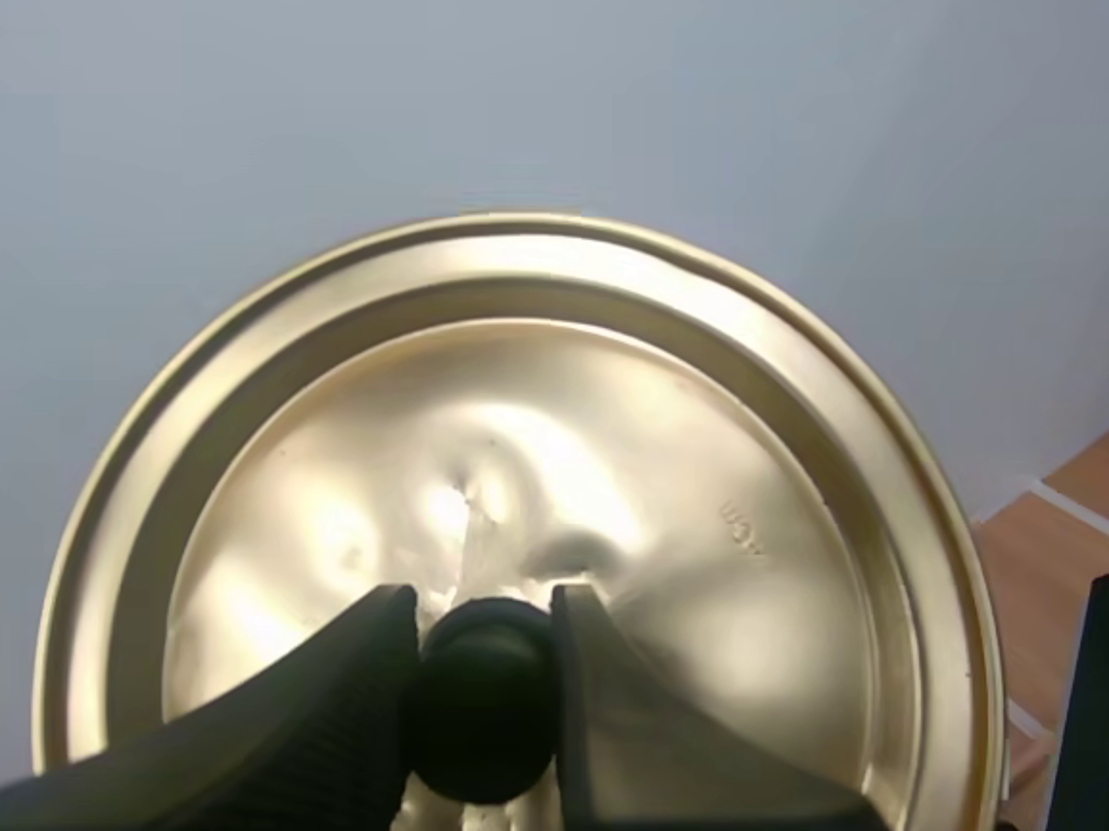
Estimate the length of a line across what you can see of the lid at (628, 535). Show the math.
True size ≈ 16.3 cm
Endpoints: (98, 464), (982, 583)
Size in pixels = √((982 - 98)² + (583 - 464)²) = 892 px
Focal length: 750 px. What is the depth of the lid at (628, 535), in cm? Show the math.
Distance from the camera = focal length × true size / size in pixels = 750 × 16.3 / 892 = 13.7 cm
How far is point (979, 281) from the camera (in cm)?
46.8
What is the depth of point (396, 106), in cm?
28.1
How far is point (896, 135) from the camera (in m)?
0.390
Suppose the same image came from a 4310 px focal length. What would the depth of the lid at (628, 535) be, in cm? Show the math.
Distance from the camera = focal length × true size / size in pixels = 4310 × 16.3 / 892 = 78.8 cm
